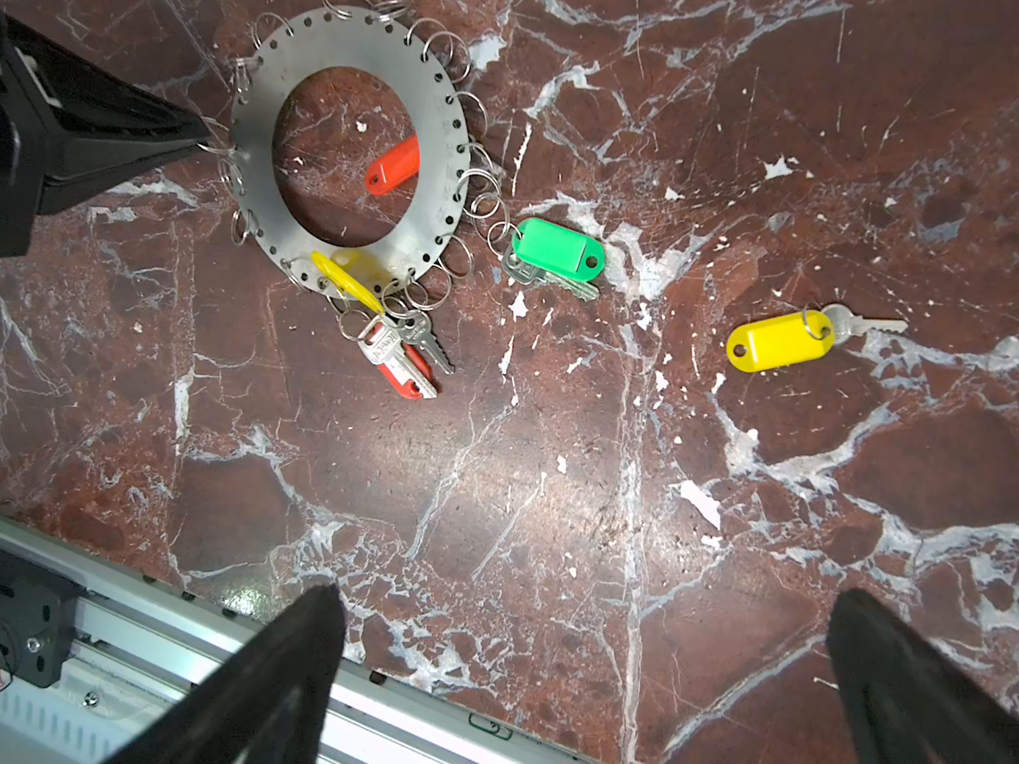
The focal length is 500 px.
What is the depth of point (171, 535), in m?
0.315
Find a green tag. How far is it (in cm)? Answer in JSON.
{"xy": [550, 244], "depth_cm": 25.0}
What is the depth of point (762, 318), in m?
0.241
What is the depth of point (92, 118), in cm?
22.9
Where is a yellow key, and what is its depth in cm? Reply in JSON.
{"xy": [771, 343], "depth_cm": 23.7}
